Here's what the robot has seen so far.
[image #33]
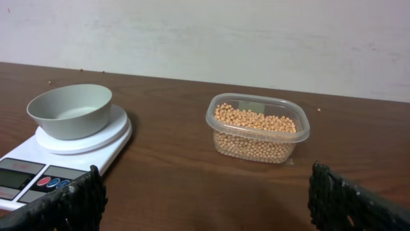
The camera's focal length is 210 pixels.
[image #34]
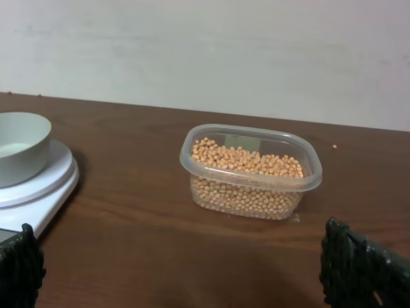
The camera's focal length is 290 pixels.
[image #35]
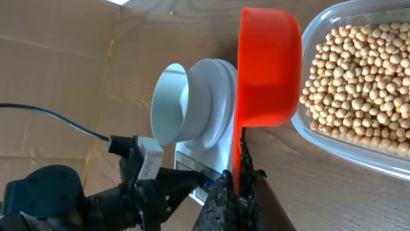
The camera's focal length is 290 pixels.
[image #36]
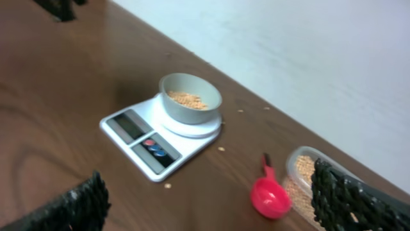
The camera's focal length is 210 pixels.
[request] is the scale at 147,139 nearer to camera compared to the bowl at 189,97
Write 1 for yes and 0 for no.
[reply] 1
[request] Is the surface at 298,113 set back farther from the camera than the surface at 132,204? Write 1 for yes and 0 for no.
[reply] 1
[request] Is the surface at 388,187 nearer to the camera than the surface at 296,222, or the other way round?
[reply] That would be the surface at 296,222.
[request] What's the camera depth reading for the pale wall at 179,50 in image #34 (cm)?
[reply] The camera is 56.3 cm from the pale wall at 179,50 in image #34.
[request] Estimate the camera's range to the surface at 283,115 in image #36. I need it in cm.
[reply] Close to 62.0 cm.
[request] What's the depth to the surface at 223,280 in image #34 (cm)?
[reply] The depth is 26.8 cm.
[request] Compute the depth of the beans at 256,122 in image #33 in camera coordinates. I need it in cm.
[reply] That's 35.0 cm.
